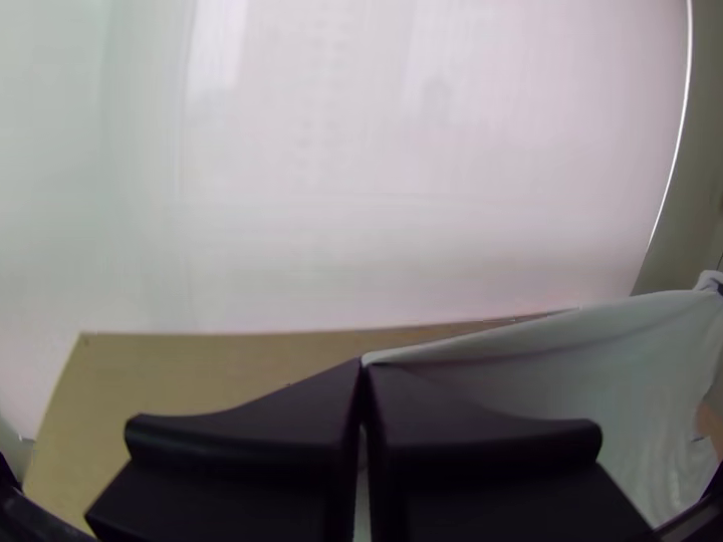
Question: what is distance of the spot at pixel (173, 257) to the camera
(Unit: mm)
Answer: 465mm.

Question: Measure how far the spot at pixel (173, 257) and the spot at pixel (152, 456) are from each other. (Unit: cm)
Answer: Around 49.7cm, point to point.

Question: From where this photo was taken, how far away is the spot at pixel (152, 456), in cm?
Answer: About 3.8cm from the camera.

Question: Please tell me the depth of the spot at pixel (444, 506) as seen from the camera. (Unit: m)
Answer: Its depth is about 0.035m.

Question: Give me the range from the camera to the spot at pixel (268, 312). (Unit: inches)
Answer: The spot at pixel (268, 312) sits about 21.7in away.

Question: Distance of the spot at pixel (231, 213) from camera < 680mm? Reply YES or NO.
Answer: YES

